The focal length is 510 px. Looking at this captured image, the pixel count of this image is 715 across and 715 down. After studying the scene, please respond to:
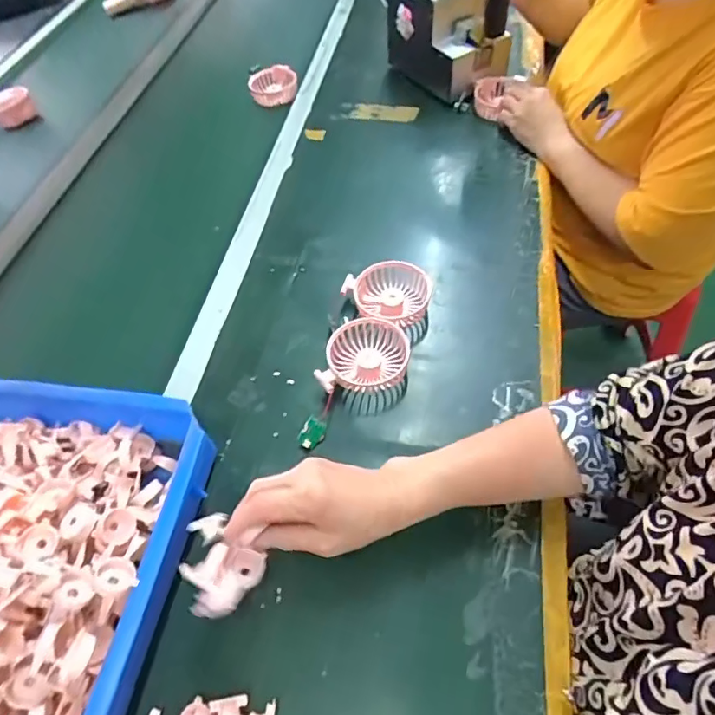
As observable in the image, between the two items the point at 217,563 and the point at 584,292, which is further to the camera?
the point at 584,292

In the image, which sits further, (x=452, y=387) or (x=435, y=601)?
(x=452, y=387)

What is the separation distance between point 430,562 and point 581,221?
562 millimetres

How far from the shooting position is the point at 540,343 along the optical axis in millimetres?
578

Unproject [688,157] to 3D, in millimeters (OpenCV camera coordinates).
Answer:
(372, -225, 569)

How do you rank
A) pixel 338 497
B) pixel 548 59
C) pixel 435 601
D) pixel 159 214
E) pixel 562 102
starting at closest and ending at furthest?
1. pixel 338 497
2. pixel 435 601
3. pixel 562 102
4. pixel 548 59
5. pixel 159 214

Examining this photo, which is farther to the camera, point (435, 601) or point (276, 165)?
point (276, 165)

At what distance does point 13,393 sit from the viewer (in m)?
0.534

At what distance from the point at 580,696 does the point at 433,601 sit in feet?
0.407

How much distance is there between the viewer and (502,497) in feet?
1.438

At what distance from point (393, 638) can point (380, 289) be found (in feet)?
1.245

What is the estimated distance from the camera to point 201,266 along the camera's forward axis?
223.1cm

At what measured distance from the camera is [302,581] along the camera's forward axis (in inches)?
17.77

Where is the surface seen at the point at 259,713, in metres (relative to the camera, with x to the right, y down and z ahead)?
(-0.075, 0.274, 0.392)

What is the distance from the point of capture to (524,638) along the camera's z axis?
0.419m

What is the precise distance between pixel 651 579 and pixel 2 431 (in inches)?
22.35

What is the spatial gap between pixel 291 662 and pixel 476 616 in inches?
6.23

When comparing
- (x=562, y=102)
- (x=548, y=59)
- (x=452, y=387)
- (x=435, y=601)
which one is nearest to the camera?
(x=435, y=601)

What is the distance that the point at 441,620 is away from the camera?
1.416 ft

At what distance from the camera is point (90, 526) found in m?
0.416

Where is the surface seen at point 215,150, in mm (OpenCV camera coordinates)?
(-508, -741, 1826)

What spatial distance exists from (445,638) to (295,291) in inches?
17.03

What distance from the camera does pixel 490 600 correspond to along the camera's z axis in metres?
0.436
